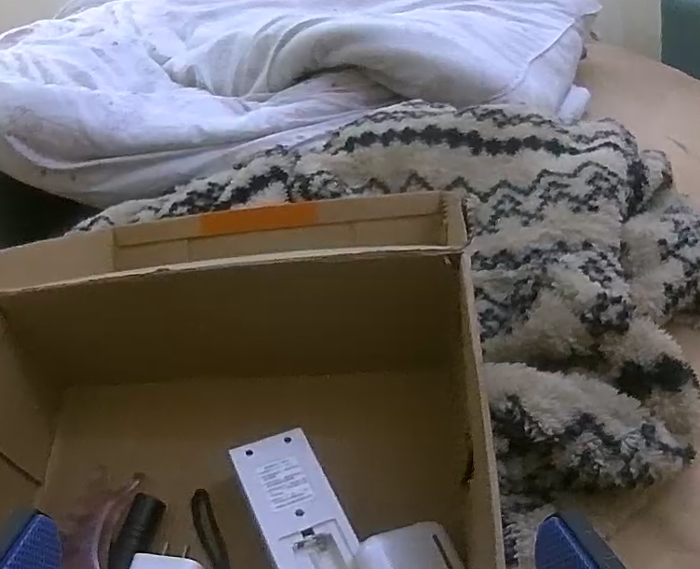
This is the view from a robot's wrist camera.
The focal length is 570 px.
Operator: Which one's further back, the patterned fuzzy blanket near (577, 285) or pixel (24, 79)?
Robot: Pixel (24, 79), it's more distant.
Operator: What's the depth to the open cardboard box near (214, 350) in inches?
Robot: It's 13.4 in away.
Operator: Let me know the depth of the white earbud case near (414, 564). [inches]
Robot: Looks like 9.6 in.
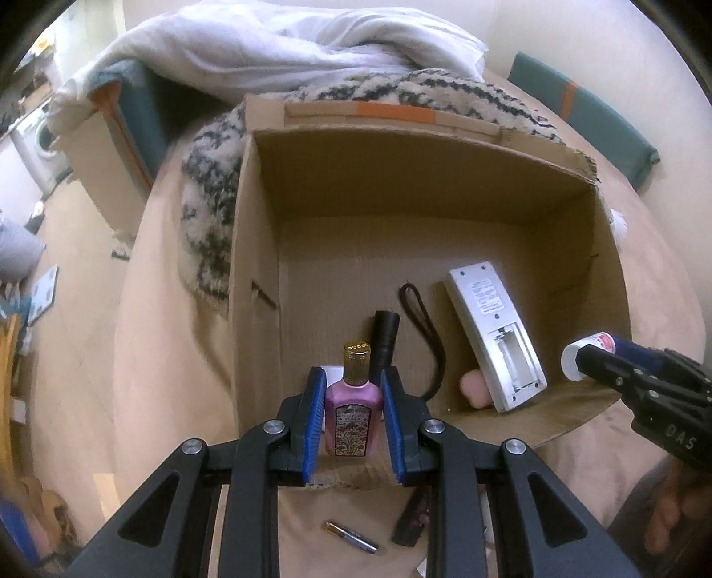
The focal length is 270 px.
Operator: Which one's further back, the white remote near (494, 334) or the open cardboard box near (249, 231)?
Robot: The white remote, it's more distant.
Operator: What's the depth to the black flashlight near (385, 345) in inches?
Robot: It's 7.7 in away.
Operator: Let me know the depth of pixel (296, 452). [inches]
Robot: Looks like 2.7 in.
